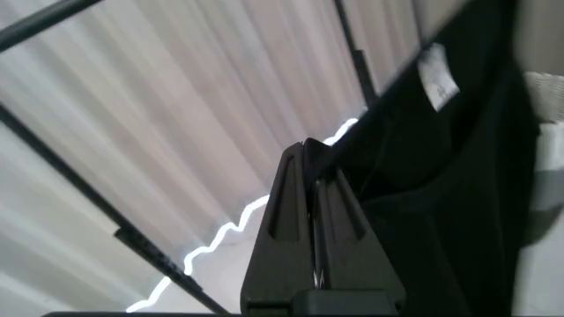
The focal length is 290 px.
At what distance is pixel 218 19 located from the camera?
3.704 feet

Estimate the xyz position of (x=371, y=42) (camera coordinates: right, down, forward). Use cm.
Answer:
(48.5, -63.4, 154.0)

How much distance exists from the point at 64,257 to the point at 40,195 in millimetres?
284

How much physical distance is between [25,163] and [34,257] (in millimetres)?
380

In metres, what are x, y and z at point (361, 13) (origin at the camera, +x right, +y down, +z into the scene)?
(0.406, -0.741, 1.441)

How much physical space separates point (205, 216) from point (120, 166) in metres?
0.498

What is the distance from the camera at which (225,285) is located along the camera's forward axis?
4.368ft

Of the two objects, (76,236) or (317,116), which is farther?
(317,116)

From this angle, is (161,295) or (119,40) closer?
(119,40)

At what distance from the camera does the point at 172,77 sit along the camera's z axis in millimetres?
1113

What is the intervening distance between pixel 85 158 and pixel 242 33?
77.7 cm

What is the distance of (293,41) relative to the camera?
4.403 feet

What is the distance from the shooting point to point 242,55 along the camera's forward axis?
123.1 cm

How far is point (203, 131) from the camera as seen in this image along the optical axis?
1265 millimetres

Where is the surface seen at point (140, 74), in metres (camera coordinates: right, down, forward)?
(-0.515, -0.319, 1.054)

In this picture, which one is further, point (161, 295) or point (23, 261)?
point (161, 295)

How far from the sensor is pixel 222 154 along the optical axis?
4.491 feet

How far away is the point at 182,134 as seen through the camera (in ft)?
3.999

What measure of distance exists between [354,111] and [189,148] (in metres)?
1.009

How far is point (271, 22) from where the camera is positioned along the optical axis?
1249mm

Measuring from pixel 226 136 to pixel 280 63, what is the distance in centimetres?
42.0
